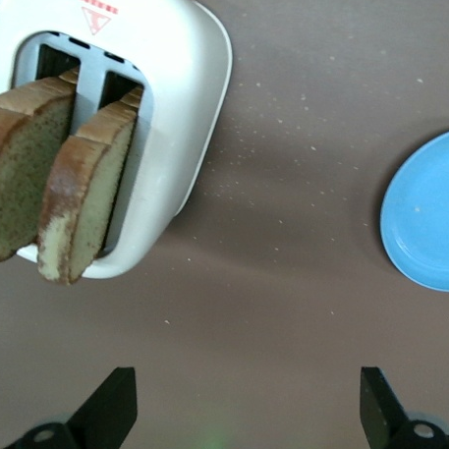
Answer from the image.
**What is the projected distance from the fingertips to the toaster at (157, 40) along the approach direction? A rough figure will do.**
About 81 mm along the axis.

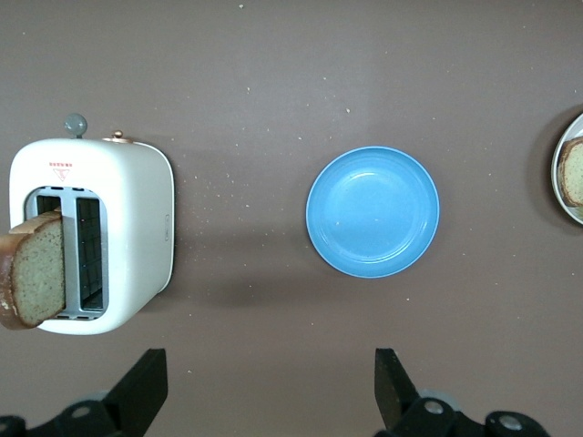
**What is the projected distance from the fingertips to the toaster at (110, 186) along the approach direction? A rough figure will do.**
About 217 mm along the axis.

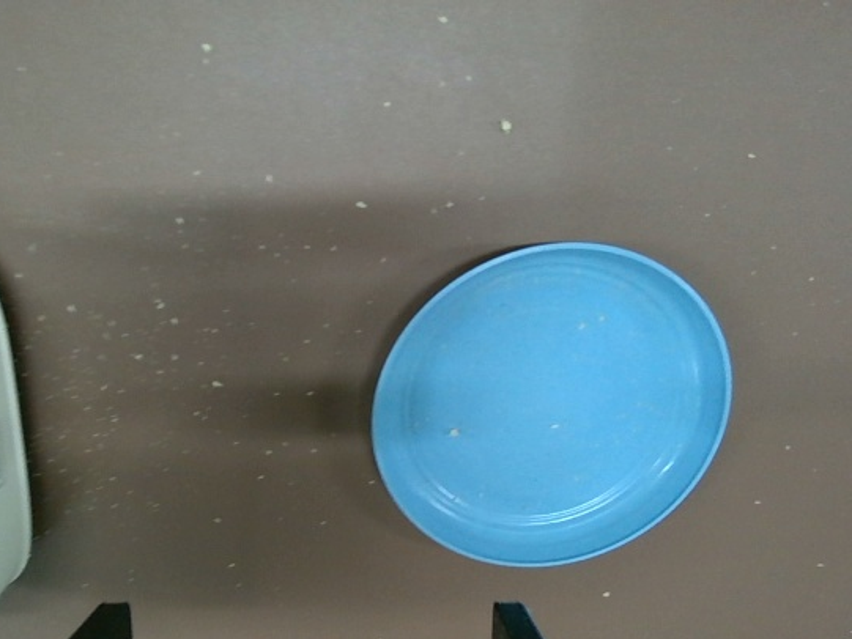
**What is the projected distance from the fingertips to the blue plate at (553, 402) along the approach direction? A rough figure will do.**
About 194 mm along the axis.

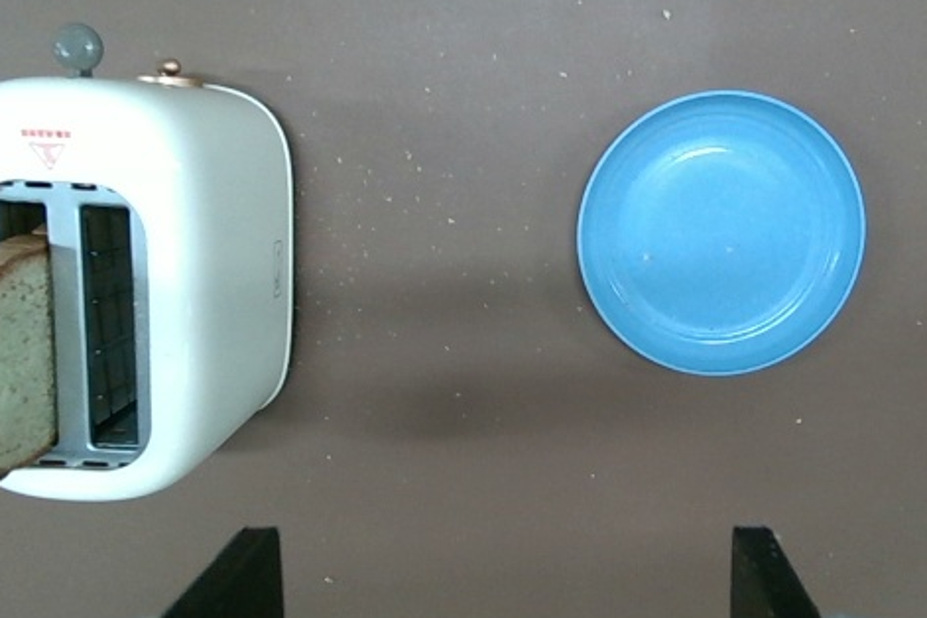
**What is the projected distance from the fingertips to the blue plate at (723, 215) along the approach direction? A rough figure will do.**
About 381 mm along the axis.

